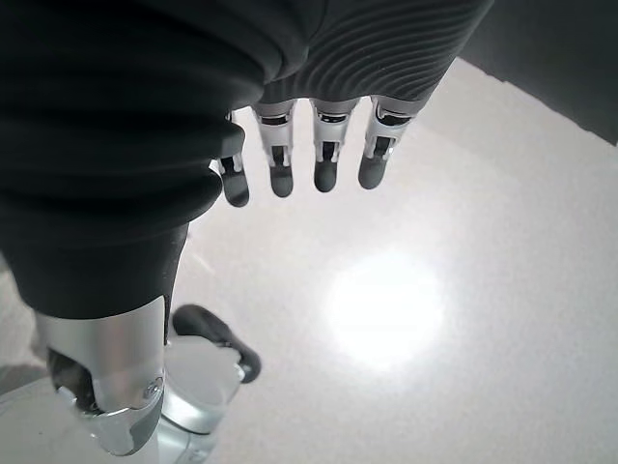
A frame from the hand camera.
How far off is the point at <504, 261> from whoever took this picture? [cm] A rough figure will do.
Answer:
62
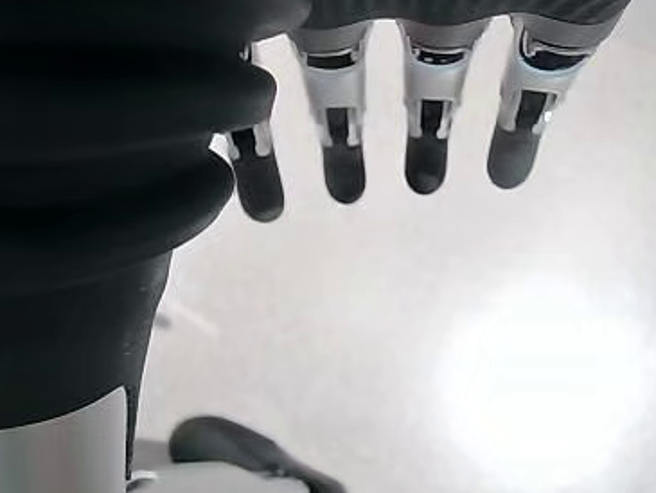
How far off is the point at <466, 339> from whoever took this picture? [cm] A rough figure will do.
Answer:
61
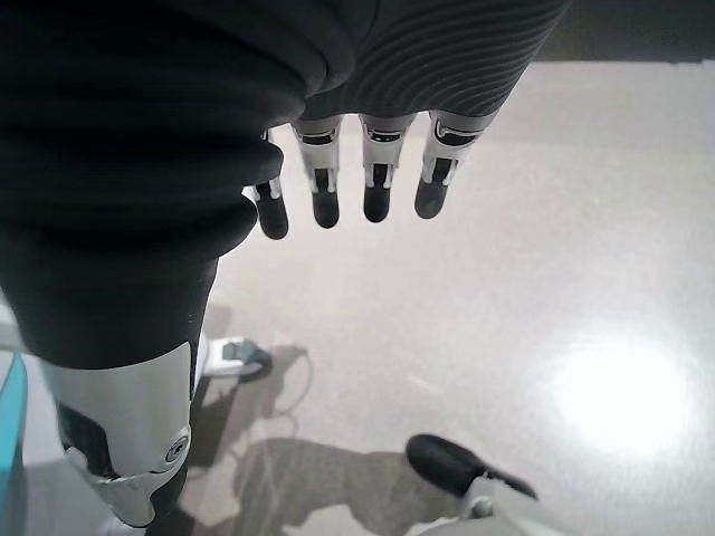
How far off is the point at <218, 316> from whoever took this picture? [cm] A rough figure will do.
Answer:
77
